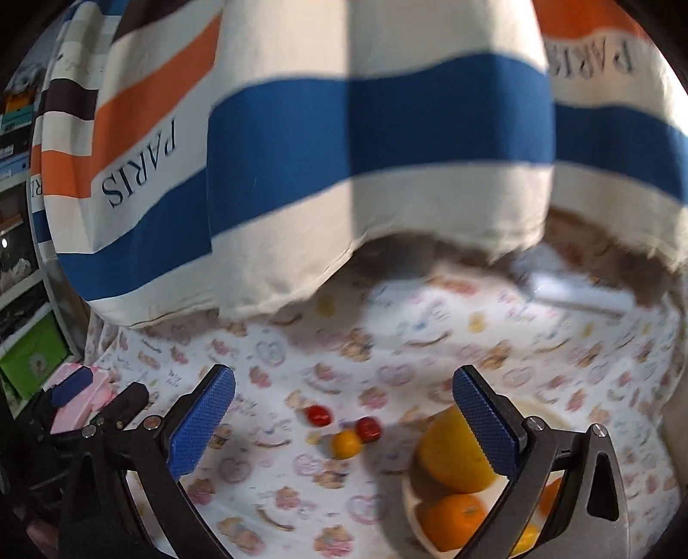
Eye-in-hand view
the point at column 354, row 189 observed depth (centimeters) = 15
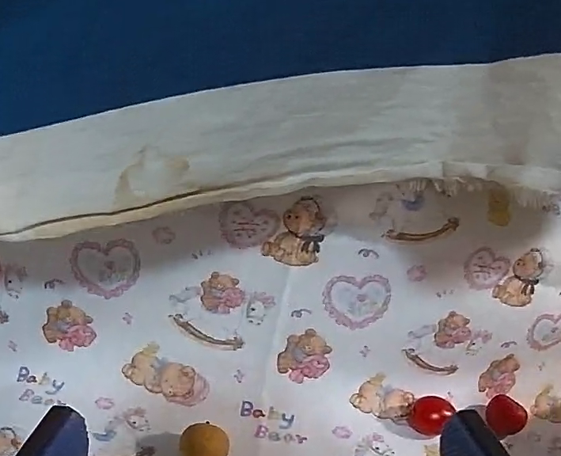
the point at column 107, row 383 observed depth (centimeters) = 25
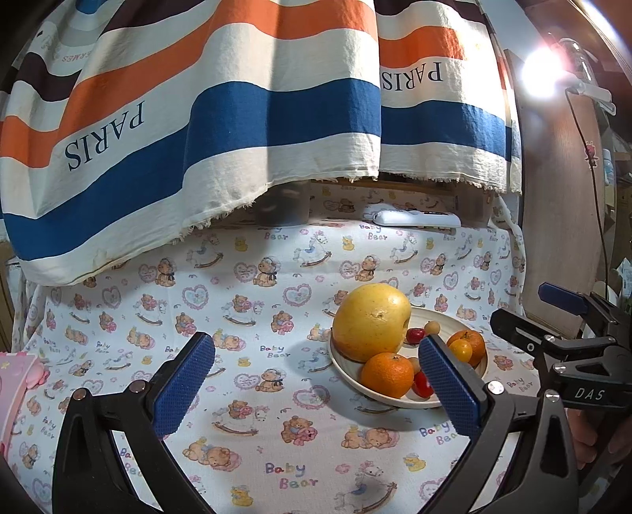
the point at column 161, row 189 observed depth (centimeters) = 20
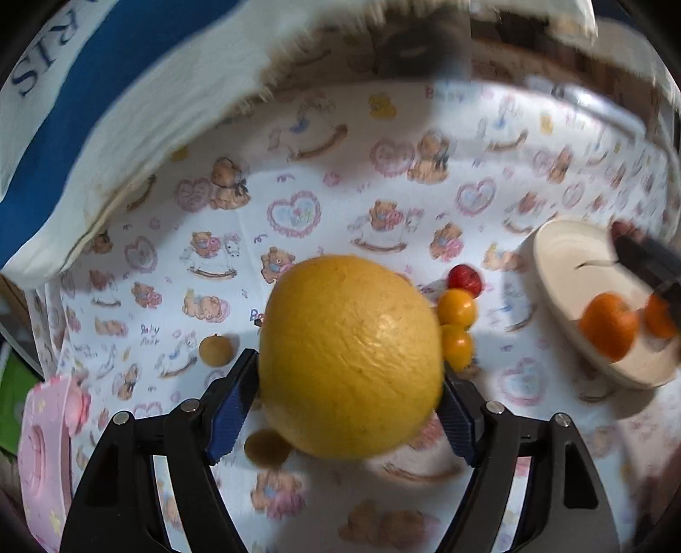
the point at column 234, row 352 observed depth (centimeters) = 18
